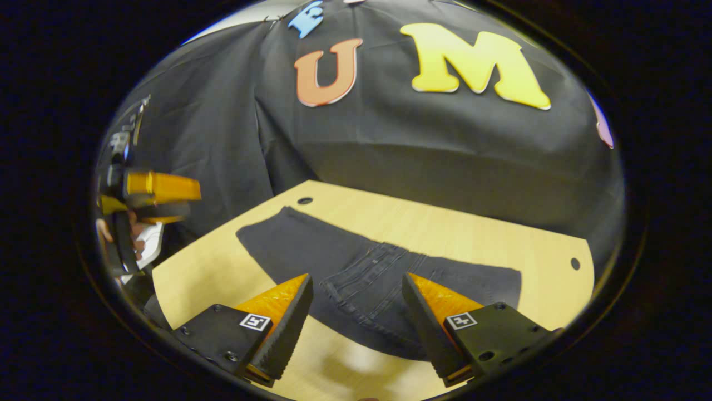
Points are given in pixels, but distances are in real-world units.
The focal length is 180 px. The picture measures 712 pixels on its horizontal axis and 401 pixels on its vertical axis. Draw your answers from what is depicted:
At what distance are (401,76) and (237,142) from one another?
87.5 centimetres

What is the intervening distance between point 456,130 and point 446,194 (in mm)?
207

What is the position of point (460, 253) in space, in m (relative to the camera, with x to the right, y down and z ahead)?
(0.220, 0.116, 0.327)

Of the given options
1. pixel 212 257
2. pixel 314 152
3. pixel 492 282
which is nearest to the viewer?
pixel 492 282

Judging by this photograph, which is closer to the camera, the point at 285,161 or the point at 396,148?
the point at 396,148

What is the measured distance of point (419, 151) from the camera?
1.489ft

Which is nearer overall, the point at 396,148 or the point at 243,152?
the point at 396,148

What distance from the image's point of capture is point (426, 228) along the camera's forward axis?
0.42 m

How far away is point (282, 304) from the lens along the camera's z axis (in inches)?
3.52

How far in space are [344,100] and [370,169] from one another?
0.28 m

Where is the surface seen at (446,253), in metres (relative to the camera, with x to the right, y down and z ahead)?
(0.188, 0.115, 0.333)

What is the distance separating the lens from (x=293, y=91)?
0.59 metres

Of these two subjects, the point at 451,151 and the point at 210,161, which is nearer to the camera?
the point at 451,151

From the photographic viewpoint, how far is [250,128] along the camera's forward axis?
0.74 metres

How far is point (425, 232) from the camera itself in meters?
0.40

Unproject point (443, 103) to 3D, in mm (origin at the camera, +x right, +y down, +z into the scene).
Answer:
(219, -293, 353)

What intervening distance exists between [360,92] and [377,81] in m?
0.07

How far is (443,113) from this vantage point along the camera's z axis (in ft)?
1.20

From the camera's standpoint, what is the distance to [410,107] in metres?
0.40

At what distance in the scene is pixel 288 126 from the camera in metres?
0.69

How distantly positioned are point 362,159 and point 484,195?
0.40 metres

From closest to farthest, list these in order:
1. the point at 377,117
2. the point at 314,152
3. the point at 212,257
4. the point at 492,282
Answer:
the point at 492,282, the point at 212,257, the point at 377,117, the point at 314,152

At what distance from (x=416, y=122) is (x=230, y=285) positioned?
24.28 inches
